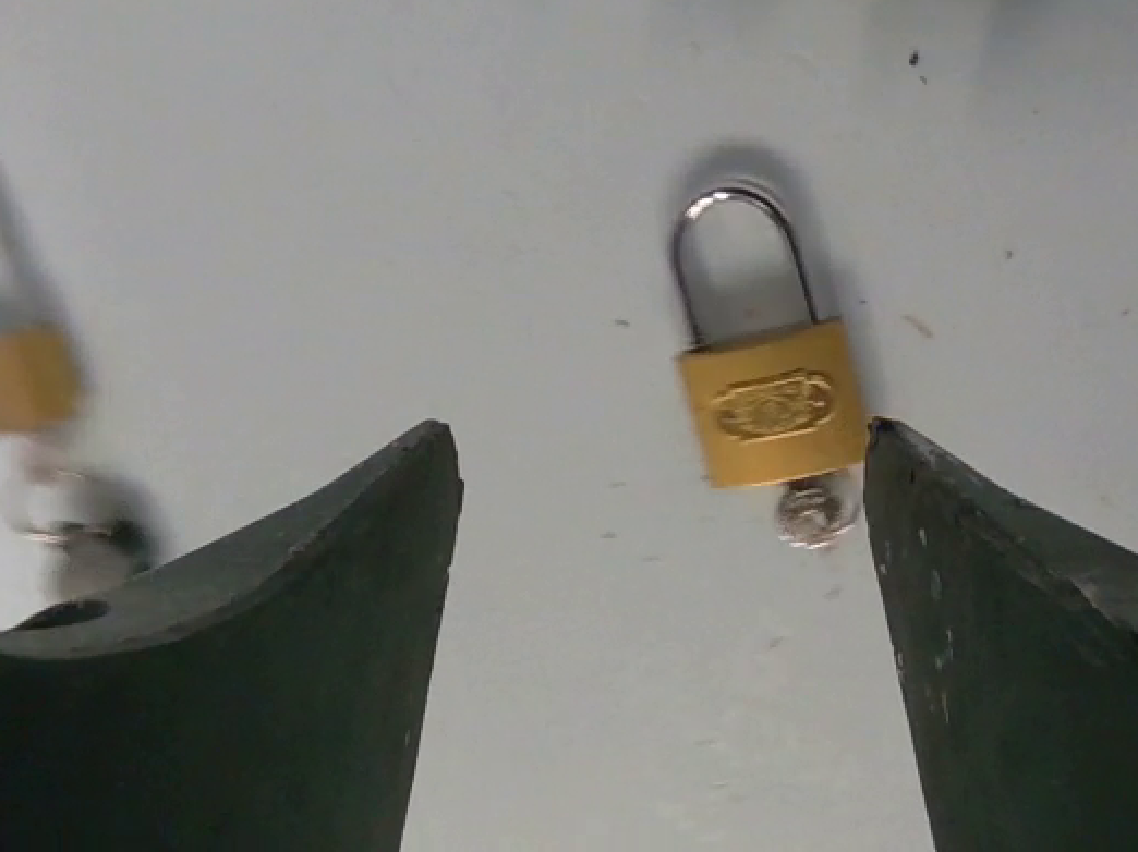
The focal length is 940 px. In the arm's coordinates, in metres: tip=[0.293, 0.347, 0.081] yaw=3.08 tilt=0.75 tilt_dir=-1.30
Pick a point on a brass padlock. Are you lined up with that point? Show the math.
Brass padlock: at (768, 382)
Where the gripper would land, going straight down: (735, 367)
Gap right in the picture: about 0.007 m
Gap up in the picture: about -0.003 m
Picture right, in the arm's axes = (cos(yaw), sin(yaw)) = (cos(3.08), sin(3.08)) = (-0.998, 0.062)
Picture up, in the arm's axes = (-sin(yaw), cos(yaw)) = (-0.062, -0.998)
Move = gap right * picture right + gap up * picture up = 0.007 * (-0.998, 0.062) + (-0.003) * (-0.062, -0.998) = (-0.007, 0.003) m
Target = tip + move = (0.293, 0.347) + (-0.007, 0.003) = (0.286, 0.350) m
Length of the move = sqrt((-0.007)^2 + 0.003^2) = 0.008 m
Lined up (within 0.02 m)? 0.008 < 0.02, so yes
